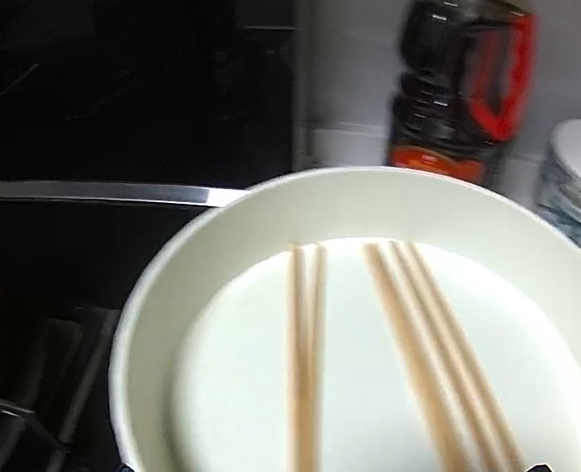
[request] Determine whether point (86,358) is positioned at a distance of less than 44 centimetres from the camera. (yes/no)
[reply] yes
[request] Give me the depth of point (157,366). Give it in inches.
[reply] 10.4 inches, roughly.
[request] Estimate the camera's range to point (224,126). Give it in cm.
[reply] 39.7 centimetres, roughly.
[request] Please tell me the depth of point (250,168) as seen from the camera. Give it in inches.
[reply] Around 16.5 inches.
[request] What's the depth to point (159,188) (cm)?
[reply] Its depth is about 44.6 centimetres.
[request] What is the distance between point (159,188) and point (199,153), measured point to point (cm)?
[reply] Somewhere around 5.8 centimetres.
